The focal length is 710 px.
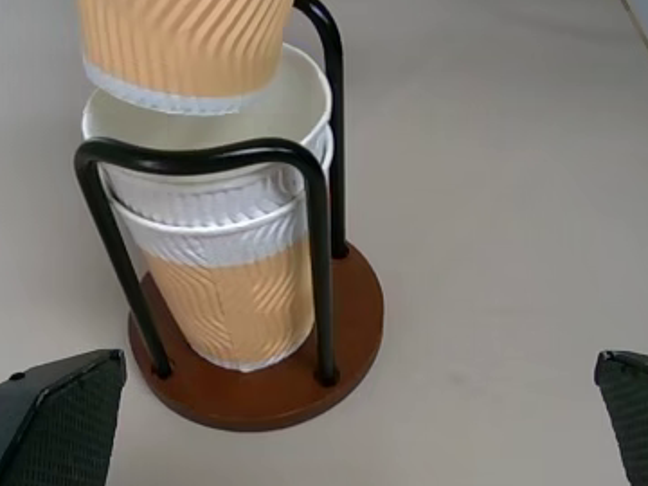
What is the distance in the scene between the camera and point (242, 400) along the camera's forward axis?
0.777 ft

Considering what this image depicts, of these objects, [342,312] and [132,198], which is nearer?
[132,198]

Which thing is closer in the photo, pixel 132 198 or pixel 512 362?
pixel 132 198

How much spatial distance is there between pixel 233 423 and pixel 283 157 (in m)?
0.10

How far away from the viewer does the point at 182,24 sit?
0.16m

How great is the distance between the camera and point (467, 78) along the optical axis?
0.38 m

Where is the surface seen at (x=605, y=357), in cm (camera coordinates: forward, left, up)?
(10.7, -4.2, -1.7)

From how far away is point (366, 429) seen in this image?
251 mm

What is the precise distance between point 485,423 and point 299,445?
67 mm

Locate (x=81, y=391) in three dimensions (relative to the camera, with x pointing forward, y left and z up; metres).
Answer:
(0.086, 0.030, -0.019)

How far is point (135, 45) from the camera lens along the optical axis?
0.17 meters

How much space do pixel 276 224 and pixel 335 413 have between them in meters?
0.09

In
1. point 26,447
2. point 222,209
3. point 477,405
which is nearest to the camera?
point 26,447

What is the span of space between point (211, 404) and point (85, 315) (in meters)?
0.08

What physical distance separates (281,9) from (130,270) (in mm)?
89

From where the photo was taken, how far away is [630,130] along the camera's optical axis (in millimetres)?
351

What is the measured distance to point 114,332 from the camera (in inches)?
10.72

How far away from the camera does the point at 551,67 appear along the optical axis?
0.38m

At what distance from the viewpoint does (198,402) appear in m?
0.24

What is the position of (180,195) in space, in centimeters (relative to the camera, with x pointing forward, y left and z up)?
(17.7, 3.6, 1.2)

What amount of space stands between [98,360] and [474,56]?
0.34 m

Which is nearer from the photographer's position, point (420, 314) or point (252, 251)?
point (252, 251)

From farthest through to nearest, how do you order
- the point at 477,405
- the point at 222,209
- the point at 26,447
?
the point at 477,405
the point at 222,209
the point at 26,447
